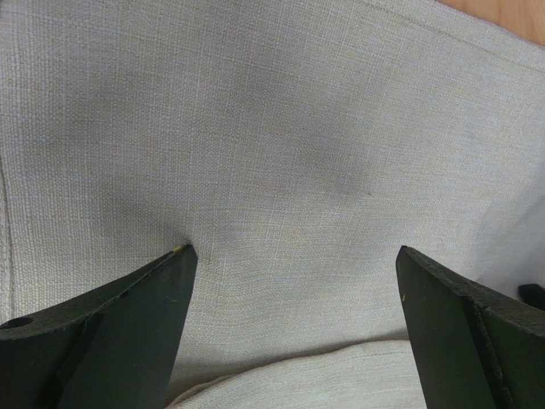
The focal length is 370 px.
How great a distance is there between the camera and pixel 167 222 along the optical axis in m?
0.147

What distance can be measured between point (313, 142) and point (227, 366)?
4.79 inches

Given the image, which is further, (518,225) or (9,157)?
(518,225)

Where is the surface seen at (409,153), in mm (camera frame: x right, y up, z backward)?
(66, 25, -175)

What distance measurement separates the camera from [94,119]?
0.404 feet

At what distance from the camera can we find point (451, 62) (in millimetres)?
162

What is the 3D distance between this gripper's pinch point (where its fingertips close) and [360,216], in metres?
0.049

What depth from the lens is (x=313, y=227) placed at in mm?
173

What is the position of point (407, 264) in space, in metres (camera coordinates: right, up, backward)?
(0.049, -0.022, -0.131)

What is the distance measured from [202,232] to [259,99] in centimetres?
5.8

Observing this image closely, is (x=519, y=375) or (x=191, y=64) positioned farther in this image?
(x=191, y=64)

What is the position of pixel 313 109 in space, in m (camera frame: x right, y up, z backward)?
(0.017, 0.038, -0.149)

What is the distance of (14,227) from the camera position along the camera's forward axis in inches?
5.04

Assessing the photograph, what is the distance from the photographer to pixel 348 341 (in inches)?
8.59

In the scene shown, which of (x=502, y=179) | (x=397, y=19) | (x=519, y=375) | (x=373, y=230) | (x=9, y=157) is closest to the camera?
(x=519, y=375)

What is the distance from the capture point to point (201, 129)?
136 mm

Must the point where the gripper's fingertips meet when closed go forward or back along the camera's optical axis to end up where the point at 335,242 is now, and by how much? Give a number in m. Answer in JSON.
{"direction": "forward", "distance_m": 0.033}

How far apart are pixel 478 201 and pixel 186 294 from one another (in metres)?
0.172

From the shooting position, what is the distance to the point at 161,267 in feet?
0.385

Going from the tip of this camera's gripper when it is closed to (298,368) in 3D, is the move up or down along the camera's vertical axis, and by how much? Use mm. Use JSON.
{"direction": "down", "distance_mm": 74}

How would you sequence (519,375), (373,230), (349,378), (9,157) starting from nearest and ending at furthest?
(519,375) → (9,157) → (373,230) → (349,378)

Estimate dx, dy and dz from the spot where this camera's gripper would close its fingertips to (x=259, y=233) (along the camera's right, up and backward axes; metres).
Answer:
(-0.015, 0.008, -0.015)

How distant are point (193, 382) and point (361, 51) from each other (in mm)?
174

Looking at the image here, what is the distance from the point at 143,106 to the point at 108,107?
11 millimetres

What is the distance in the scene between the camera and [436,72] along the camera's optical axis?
6.38 inches

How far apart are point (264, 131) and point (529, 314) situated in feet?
0.344
